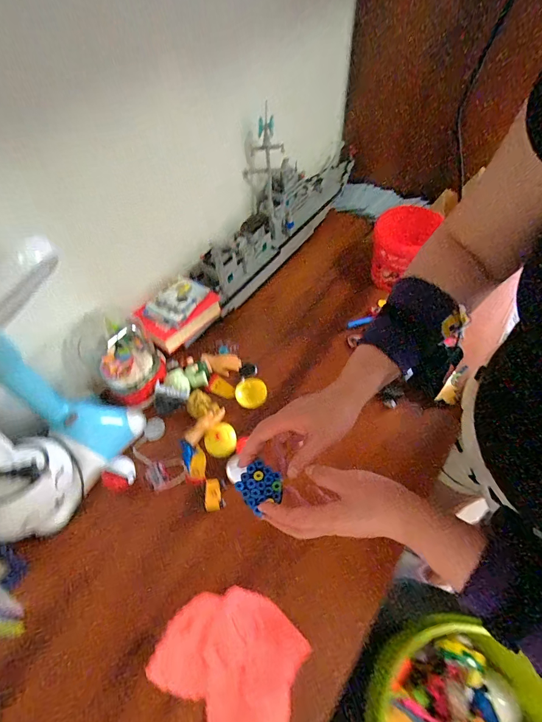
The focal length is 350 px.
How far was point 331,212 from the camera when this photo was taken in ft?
2.833

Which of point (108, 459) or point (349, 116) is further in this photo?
point (349, 116)

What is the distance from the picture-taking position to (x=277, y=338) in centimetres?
68.7

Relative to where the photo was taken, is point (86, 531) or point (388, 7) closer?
point (86, 531)

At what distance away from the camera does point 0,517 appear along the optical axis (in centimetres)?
42.5

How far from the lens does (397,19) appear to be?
704 mm

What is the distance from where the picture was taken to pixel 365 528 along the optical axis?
0.322 m

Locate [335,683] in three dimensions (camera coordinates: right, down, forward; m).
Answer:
(0.073, 0.367, 0.403)

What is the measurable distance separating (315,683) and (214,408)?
0.364 meters

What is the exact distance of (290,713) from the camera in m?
0.381

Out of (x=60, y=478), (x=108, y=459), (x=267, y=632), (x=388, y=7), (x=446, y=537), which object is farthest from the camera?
(x=388, y=7)

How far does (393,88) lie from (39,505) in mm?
1044

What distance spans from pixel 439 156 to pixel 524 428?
68.6 cm

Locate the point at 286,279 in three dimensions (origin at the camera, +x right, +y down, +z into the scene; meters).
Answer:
(0.033, -0.172, 0.742)

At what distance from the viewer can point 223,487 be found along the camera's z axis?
52.2 centimetres

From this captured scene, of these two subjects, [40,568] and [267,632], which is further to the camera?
[40,568]

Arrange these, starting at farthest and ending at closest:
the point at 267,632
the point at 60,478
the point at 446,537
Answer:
1. the point at 60,478
2. the point at 267,632
3. the point at 446,537

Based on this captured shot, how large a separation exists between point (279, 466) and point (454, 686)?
48.1 cm

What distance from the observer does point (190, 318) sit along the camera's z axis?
23.45 inches

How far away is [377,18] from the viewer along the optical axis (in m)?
0.681

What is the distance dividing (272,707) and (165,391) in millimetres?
408

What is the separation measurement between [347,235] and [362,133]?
264 millimetres

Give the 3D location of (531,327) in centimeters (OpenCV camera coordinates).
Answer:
(31.4, -4.0, 42.7)
